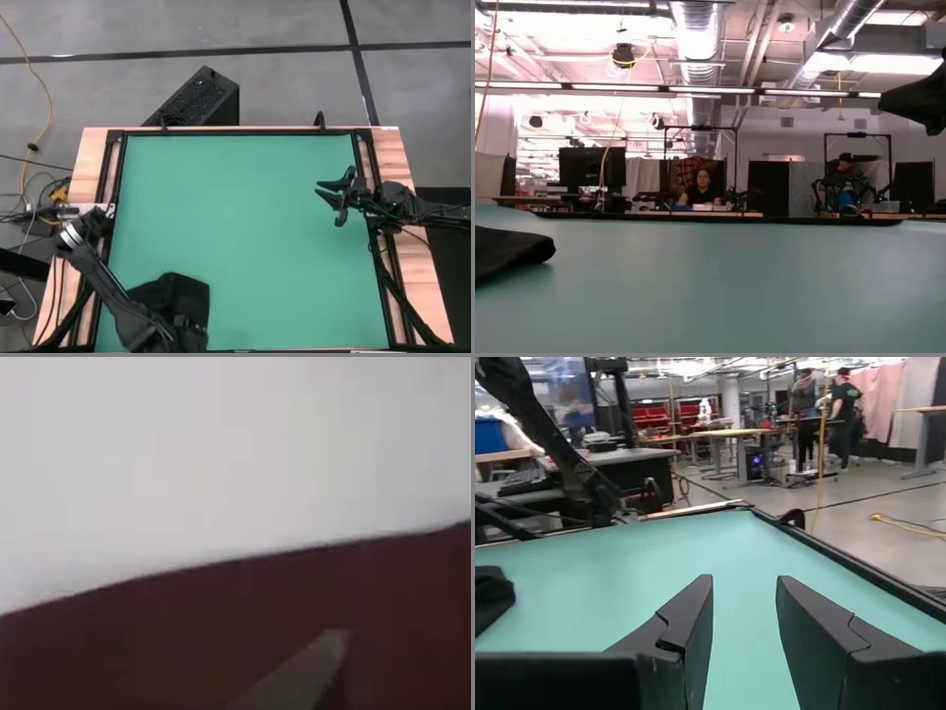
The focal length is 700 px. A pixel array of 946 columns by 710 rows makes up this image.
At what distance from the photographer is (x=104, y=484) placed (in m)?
0.206

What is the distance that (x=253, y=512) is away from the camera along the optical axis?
192mm

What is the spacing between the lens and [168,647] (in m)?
0.206

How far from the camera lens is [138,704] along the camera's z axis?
0.208 meters

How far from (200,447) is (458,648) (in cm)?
9.1

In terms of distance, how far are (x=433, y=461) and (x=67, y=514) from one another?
4.09 inches

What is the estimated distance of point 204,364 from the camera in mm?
198

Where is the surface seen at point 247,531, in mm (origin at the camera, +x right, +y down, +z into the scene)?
(4, -1, 193)

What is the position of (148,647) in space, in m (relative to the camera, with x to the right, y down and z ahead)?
(-0.024, 0.033, 0.208)

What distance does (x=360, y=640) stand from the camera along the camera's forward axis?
0.622 ft

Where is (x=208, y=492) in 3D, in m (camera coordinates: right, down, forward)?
(-0.006, -0.011, 0.197)

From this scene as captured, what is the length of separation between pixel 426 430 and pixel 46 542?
0.112 m

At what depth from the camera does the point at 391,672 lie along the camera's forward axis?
18.6cm

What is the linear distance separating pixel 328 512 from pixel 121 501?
2.33 inches

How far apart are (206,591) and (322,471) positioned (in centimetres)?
4.8

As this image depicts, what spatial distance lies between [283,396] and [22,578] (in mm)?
91

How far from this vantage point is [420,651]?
0.606 feet

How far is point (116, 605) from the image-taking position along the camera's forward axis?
0.210 metres
